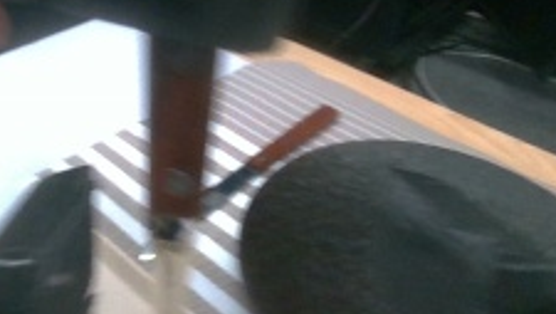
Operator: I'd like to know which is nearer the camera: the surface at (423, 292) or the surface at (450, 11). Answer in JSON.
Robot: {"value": "surface at (423, 292)"}
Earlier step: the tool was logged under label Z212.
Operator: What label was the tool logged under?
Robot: The tool was logged under label Z212.
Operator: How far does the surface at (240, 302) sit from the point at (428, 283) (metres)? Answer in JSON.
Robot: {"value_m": 0.202}
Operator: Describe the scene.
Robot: A blurry close-up shows a striped grey and white surface with a handled tool lying on it. Large dark shapes fill the right and left edges, and an upright brown piece stands in front. A pale area is at the upper left, and a tan wooden edge runs along the upper right.
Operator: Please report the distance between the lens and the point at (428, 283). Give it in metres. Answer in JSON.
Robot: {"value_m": 0.097}
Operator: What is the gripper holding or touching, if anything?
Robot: Unclear, the view is too blurry
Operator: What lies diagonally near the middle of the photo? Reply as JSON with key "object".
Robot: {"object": "tool with a reddish-brown handle"}
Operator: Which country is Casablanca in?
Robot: Morocco
